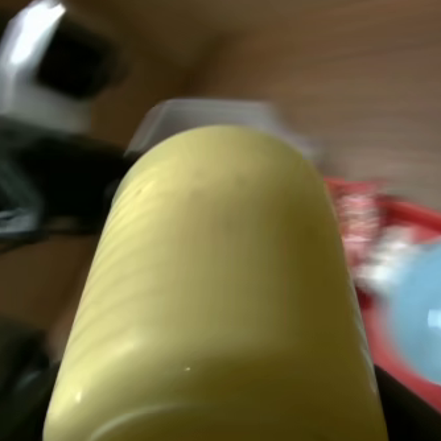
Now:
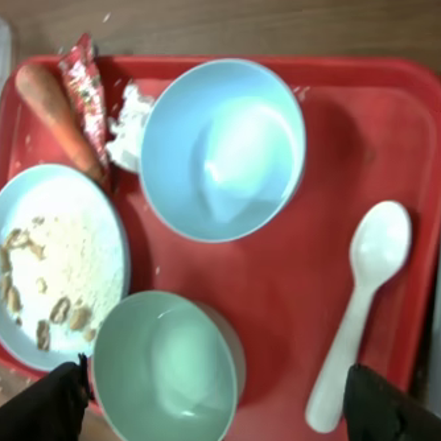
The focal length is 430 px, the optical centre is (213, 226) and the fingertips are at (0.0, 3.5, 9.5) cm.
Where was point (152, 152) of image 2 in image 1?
[403, 286]
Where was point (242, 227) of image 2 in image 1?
out of view
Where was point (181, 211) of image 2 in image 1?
[407, 342]
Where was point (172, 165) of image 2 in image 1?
[415, 302]
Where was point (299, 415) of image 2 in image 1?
out of view
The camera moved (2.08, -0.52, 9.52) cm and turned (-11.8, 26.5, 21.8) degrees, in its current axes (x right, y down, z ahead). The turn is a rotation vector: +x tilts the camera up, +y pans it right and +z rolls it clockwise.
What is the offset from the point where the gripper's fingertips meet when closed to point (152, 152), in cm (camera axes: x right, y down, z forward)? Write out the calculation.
Match in image 1: (403, 286)
Lens distortion: small
With the camera's turn undone = (403, 286) rotated by (11.8, -26.5, -21.8) degrees = (189, 164)
Shift in x = 189 - 152 = 37 px
Pixels from centre = 189 - 213 = -24 px
Depth = (focal length * move right - pixels from centre * move ahead) / shift = (430 * 2.08 - (-24) * 9.52) / 37 = (894.4 - (-228.48)) / 37 = 1122.88 / 37 = 30.3 cm
Right of the camera = (x - centre x) * depth / focal length = (152 - 213) * 30.3 / 430 = -4.3 cm
Down from the camera = (y - centre y) * depth / focal length = (152 - 226) * 30.3 / 430 = -5.2 cm
Offset = (right, down, depth) - fingertips = (-4.3, -5.2, 30.3) - (0.0, 3.5, 9.5) = (-4.3, -8.7, 20.8) cm
Between the fingers? no
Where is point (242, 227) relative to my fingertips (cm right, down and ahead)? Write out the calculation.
Match in image 1: out of view, so can't triangulate
Depth by eye: about 28.3 cm
Right of the camera = (x - centre x) * depth / focal length = (242 - 213) * 28.3 / 430 = 1.9 cm
Down from the camera = (y - centre y) * depth / focal length = (227 - 226) * 28.3 / 430 = 0.1 cm
Offset = (right, down, depth) - fingertips = (1.9, 0.1, 28.3) - (0.0, 3.5, 9.5) = (1.9, -3.4, 18.8) cm
Between the fingers? no
